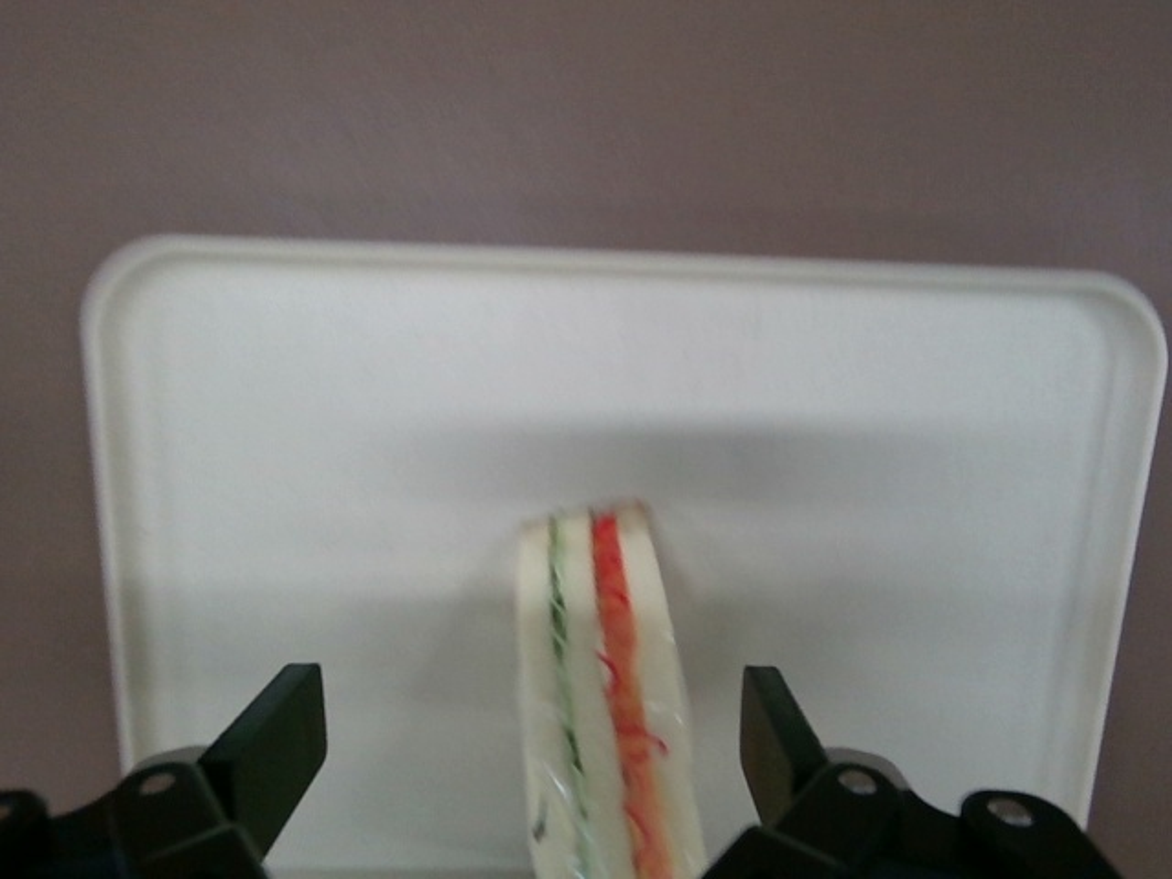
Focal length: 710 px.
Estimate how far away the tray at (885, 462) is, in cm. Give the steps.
True size: about 39.6 cm
Edges: (102, 551), (1126, 586)
Size in pixels = sqrt((1126 - 102)^2 + (586 - 551)^2) = 1025 px
Depth = focal length * true size / size in pixels = 710 * 39.6 / 1025 = 27.4 cm
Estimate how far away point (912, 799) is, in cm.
10.5
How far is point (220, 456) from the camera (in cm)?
26.1
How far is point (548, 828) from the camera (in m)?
0.197
